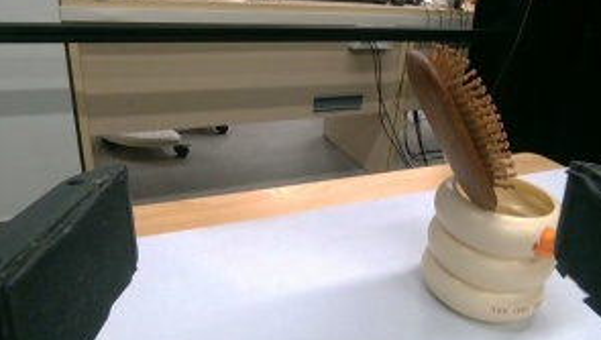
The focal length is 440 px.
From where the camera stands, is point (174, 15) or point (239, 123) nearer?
point (174, 15)

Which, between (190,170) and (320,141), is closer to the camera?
(190,170)

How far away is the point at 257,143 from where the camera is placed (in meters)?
2.188

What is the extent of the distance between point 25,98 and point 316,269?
1190mm

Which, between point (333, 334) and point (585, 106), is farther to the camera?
point (585, 106)

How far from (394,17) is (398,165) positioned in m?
0.648

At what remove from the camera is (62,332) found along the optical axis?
0.068 metres

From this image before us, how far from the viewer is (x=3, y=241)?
0.063 metres

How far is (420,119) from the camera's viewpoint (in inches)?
75.30

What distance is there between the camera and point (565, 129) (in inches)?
61.25

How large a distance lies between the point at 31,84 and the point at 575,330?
4.492ft

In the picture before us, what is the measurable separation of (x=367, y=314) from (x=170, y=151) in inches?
70.92

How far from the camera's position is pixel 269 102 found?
158.8 cm

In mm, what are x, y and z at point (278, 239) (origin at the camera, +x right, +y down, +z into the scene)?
(-23, 70, 456)

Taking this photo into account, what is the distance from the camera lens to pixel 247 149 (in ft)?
6.942

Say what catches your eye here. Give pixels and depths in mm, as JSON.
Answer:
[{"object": "brown wooden hairbrush", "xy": [459, 123], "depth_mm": 293}, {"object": "cream ribbed cup", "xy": [487, 249], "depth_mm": 338}, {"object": "wooden desk", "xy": [233, 82], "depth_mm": 1498}]

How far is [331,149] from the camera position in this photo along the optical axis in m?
2.191

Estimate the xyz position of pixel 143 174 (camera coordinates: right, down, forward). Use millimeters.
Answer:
(-653, 15, 1837)
